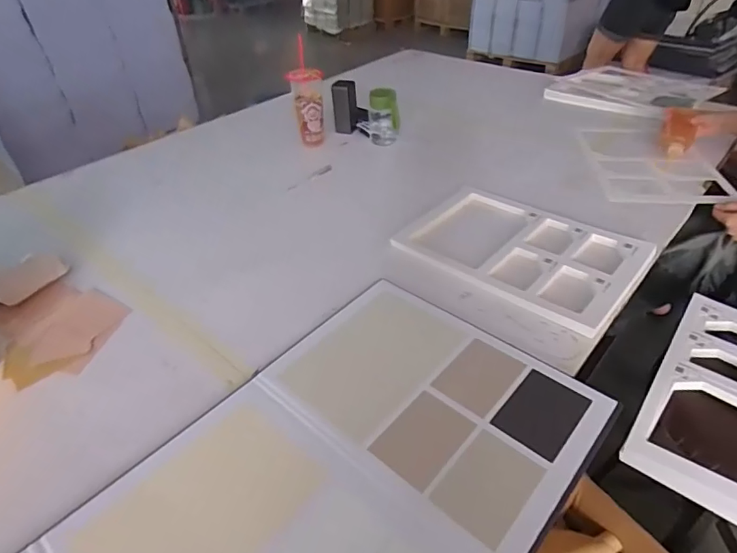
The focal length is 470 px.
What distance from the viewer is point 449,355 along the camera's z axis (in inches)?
25.03

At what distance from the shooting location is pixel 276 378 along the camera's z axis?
24.92 inches

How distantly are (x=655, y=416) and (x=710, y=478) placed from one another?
0.331 feet

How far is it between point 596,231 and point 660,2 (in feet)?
6.92

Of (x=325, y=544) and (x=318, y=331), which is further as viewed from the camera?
(x=318, y=331)

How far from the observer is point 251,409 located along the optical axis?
1.867 feet

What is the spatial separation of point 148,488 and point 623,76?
5.098ft

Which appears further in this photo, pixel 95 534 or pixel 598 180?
pixel 598 180

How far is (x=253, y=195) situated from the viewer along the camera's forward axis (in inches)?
39.65

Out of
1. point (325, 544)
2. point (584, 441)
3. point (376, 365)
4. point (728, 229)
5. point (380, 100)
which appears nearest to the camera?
point (325, 544)

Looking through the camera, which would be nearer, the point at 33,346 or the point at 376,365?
the point at 376,365

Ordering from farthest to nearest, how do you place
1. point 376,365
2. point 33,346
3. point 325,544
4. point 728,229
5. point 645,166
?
point 645,166 → point 728,229 → point 33,346 → point 376,365 → point 325,544

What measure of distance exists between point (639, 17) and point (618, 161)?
1.82 meters

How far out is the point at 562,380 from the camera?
0.60 metres

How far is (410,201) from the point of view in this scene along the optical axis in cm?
104.2

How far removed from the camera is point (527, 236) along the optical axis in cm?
83.8

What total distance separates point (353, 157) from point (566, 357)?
72.6 centimetres

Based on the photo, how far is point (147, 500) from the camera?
0.50 m

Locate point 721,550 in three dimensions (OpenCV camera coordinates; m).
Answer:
(0.731, 0.568, 0.968)

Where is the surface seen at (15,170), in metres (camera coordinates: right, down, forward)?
(-1.778, -0.531, 2.353)

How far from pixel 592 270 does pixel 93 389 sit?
77.6 centimetres

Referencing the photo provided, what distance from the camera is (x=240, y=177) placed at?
102.9cm

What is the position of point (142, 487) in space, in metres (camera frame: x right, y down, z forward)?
(-0.247, 0.231, 0.512)
